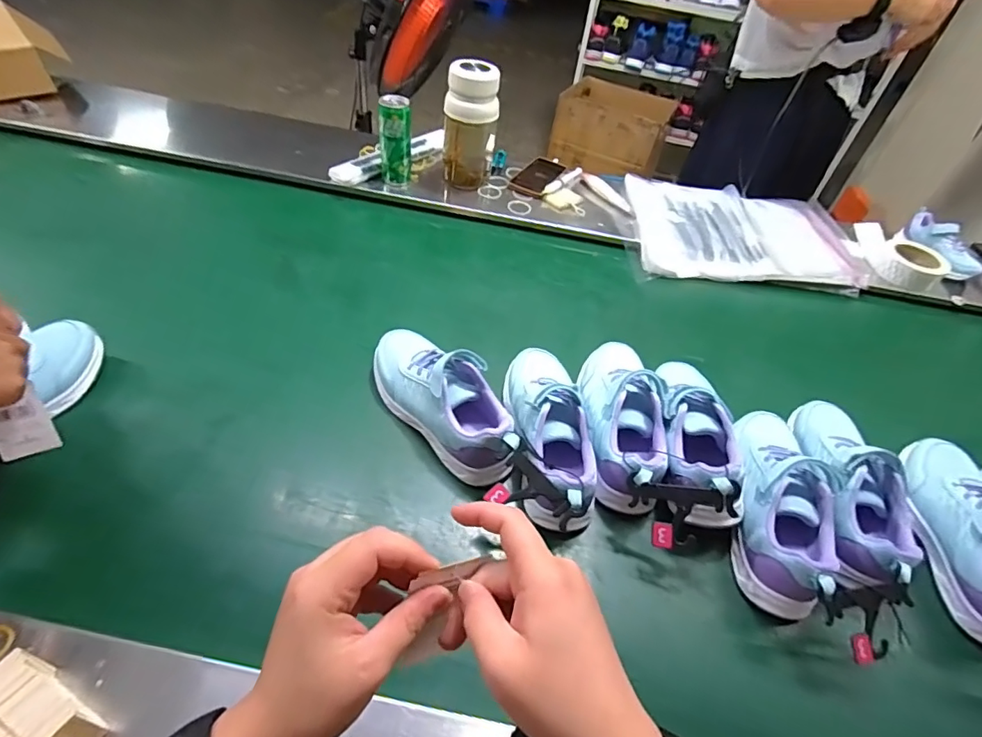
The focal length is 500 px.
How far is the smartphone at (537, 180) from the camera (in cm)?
103.9
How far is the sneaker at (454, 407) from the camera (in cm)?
58.6
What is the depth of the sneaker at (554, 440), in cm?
57.1
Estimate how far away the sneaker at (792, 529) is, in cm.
54.3
